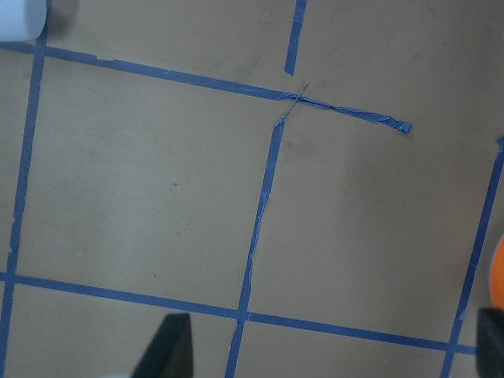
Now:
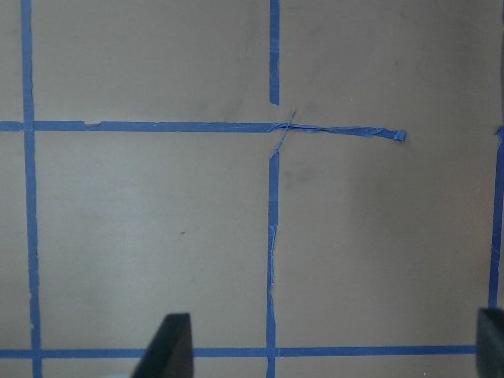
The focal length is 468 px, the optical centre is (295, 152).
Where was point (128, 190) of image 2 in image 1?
[129, 132]
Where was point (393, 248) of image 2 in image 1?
[378, 235]
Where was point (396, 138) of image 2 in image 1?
[401, 129]
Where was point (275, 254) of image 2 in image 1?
[263, 221]
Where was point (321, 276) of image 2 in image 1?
[303, 250]
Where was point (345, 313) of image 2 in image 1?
[320, 290]
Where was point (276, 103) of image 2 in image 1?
[290, 73]
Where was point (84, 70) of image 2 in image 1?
[105, 4]
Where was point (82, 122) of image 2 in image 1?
[94, 56]
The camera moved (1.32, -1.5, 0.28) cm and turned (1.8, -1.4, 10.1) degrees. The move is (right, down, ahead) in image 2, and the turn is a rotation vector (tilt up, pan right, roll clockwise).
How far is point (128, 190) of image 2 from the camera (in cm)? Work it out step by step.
Match in image 1: (129, 132)
Lens distortion: small
Without the rotation = (129, 132) rotated by (-1.8, 1.4, -10.1) degrees = (142, 175)
Parallax in y = 175 - 190 = -15 px
Pixels from centre = 175 - 152 = 23 px
Depth = (focal length * move down - pixels from centre * move ahead) / parallax = (468 * (-1.5) - 23 * 0.28) / (-15) = (-702 - 6.44) / (-15) = -708.44 / (-15) = 47.2 cm
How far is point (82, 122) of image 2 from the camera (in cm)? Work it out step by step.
Match in image 1: (94, 56)
Lens distortion: small
Without the rotation = (94, 56) rotated by (-1.8, 1.4, -10.1) degrees = (96, 107)
Parallax in y = 107 - 122 = -15 px
Pixels from centre = 107 - 152 = -45 px
Depth = (focal length * move down - pixels from centre * move ahead) / parallax = (468 * (-1.5) - (-45) * 0.28) / (-15) = (-702 - (-12.6)) / (-15) = -689.4 / (-15) = 46.0 cm
